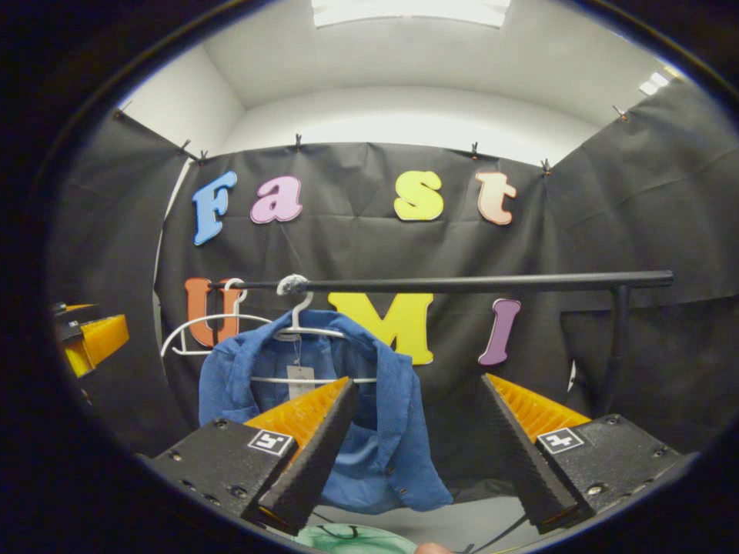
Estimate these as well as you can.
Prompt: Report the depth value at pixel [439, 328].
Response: 79.2 cm

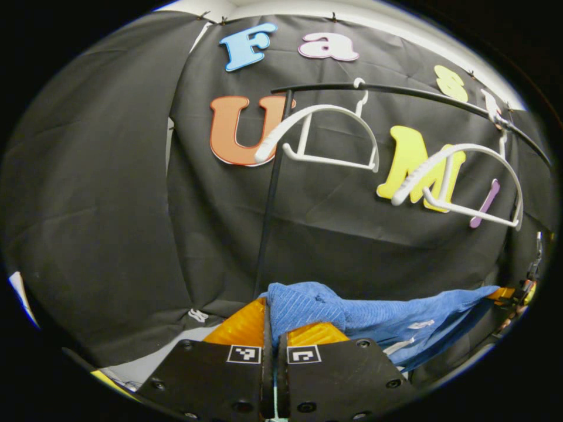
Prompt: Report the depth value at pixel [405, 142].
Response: 44.1 cm

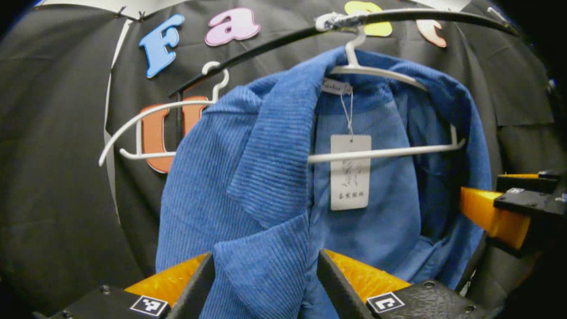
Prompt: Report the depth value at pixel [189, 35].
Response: 60.1 cm

